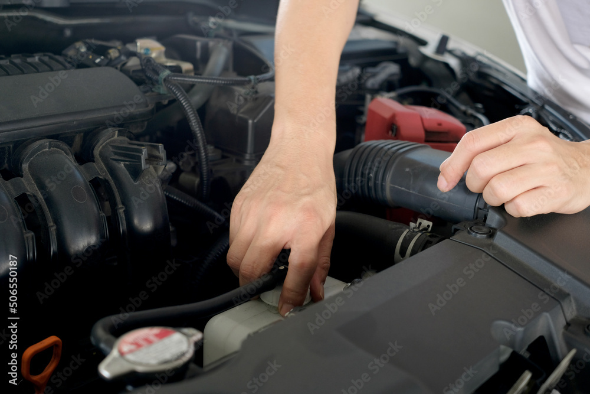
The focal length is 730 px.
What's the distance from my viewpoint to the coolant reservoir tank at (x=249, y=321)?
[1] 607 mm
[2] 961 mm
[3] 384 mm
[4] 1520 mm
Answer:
[1] 607 mm
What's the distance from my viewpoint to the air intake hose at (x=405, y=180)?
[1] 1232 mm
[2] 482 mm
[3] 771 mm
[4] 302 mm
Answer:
[3] 771 mm
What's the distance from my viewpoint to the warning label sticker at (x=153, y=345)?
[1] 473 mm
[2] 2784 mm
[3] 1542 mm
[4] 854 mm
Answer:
[1] 473 mm
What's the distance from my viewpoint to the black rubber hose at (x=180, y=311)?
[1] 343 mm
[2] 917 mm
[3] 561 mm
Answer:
[3] 561 mm
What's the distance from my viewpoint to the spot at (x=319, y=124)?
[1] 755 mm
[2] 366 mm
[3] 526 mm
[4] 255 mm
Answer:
[1] 755 mm
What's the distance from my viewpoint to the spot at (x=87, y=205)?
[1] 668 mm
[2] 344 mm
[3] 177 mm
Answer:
[1] 668 mm
